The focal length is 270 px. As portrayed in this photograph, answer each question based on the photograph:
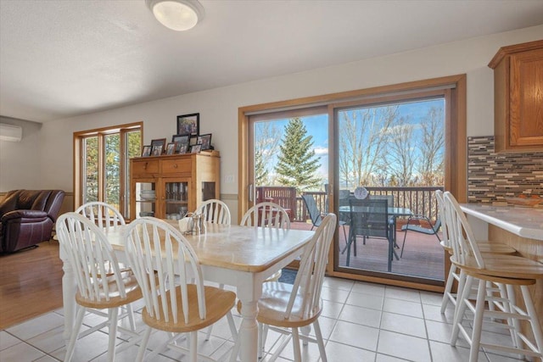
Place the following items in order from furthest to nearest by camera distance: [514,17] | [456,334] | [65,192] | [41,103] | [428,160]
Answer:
[65,192] > [41,103] > [428,160] > [514,17] > [456,334]

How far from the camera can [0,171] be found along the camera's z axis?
5.13 metres

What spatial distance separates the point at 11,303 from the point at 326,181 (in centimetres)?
326

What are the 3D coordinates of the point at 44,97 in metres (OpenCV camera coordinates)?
(-3.35, -1.24, 3.96)

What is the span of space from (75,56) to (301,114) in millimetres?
2440

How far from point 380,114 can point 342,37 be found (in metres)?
0.93

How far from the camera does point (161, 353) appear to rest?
67.4 inches

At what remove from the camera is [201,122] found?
3756 millimetres

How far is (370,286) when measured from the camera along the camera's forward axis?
9.10 feet

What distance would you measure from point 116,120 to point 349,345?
4712 millimetres

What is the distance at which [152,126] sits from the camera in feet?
13.6

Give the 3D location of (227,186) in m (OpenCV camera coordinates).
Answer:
(-0.59, 0.08, 3.59)

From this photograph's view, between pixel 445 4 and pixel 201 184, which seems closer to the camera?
pixel 445 4

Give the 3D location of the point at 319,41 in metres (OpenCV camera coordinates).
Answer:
(0.43, -1.27, 2.43)

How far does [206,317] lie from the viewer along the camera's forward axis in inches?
49.4

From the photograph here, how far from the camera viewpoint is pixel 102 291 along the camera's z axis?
158 cm

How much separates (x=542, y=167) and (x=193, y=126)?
3.76m

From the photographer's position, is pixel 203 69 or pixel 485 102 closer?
pixel 485 102

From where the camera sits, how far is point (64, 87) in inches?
141

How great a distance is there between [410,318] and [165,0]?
9.56 ft

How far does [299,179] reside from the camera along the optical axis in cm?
331

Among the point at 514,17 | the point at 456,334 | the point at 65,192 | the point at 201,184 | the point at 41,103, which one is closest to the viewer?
the point at 456,334

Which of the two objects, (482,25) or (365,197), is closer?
(482,25)
